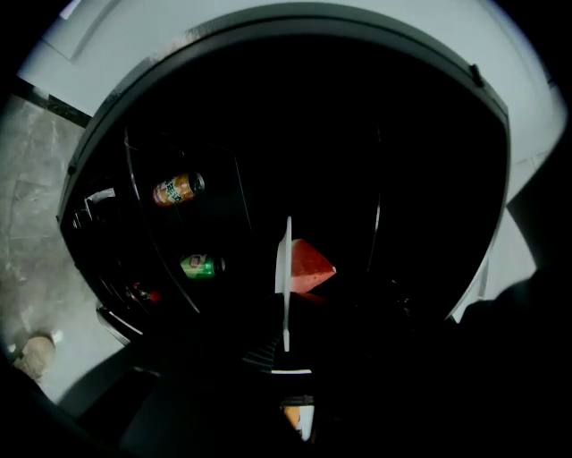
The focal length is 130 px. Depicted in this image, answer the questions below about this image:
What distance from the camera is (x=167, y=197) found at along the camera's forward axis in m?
0.230

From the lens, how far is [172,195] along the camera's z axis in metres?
0.230

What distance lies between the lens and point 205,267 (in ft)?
0.938

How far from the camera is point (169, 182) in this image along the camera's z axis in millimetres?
223

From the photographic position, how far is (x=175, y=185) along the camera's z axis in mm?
224
